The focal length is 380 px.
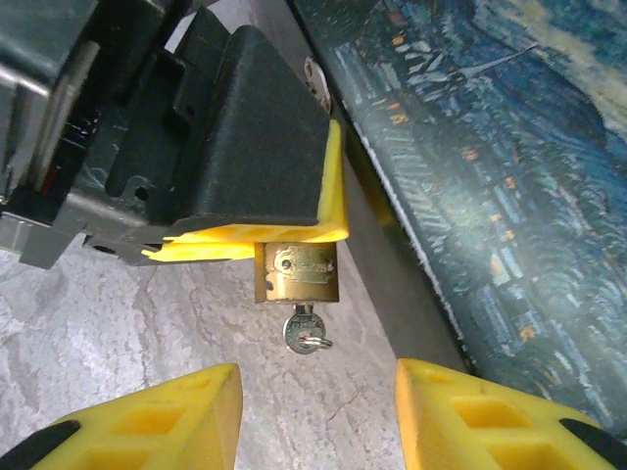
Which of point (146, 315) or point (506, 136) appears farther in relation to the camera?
point (146, 315)

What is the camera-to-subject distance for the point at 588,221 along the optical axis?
0.10m

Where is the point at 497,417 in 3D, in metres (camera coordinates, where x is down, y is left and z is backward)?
(0.034, -0.034, -0.071)

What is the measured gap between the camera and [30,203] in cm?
8.1

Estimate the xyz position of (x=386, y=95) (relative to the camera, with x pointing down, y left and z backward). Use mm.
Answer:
(-43, -22, -118)

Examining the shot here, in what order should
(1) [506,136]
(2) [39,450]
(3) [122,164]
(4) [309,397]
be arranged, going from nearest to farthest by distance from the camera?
1. (2) [39,450]
2. (3) [122,164]
3. (1) [506,136]
4. (4) [309,397]

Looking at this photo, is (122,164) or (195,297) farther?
(195,297)

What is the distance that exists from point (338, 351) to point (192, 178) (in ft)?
0.38

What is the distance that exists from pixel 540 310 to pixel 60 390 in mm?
190

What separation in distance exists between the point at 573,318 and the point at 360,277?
0.331 ft

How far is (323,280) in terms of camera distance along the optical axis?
0.13 meters

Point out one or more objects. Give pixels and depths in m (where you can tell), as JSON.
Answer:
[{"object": "small brass-gold padlock", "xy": [297, 275], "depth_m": 0.122}, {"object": "small silver key", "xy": [307, 331]}, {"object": "starry-night painted box", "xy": [489, 166], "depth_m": 0.108}]

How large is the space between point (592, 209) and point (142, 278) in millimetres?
181

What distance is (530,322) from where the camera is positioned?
9.2 cm

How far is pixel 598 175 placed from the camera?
0.11 meters

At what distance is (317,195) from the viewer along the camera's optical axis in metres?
0.10

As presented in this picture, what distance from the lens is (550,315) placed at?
9.2cm

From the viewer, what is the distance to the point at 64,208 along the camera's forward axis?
0.245 feet
